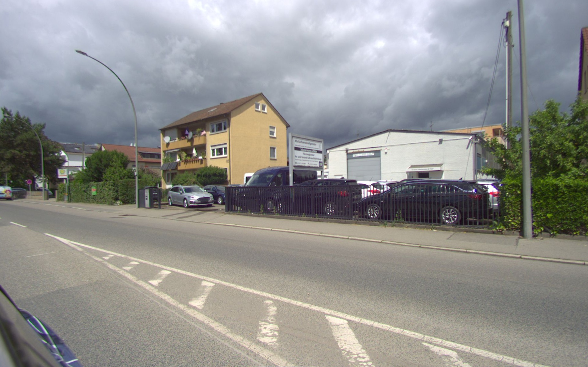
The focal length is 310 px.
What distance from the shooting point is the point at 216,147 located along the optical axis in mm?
35424

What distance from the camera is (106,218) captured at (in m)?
16.2

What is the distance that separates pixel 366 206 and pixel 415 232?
255 centimetres

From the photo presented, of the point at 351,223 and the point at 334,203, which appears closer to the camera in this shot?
the point at 351,223

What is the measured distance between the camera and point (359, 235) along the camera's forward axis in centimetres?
913

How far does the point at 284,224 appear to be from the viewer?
39.0 feet

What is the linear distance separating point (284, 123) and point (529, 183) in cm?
3453

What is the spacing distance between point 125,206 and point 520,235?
25104mm

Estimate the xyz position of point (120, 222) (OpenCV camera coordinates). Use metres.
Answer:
(-7.59, 1.77, 13.74)

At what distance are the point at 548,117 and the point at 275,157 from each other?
32170mm

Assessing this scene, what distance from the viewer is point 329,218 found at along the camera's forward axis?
472 inches

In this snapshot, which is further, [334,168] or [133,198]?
[334,168]

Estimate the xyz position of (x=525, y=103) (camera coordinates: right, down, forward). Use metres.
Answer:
(6.04, -1.96, 7.84)

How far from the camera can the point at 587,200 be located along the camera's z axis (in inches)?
287

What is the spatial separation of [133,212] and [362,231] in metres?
15.8

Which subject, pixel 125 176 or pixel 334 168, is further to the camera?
pixel 334 168

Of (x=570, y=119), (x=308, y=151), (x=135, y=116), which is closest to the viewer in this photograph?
(x=570, y=119)

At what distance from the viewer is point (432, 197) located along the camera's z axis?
10208 mm

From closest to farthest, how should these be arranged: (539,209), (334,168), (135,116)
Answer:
(539,209) < (135,116) < (334,168)

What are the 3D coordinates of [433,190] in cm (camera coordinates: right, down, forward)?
(454, 25, 962)

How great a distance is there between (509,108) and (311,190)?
7061mm

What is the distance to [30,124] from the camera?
4498cm

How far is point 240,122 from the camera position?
34761 mm
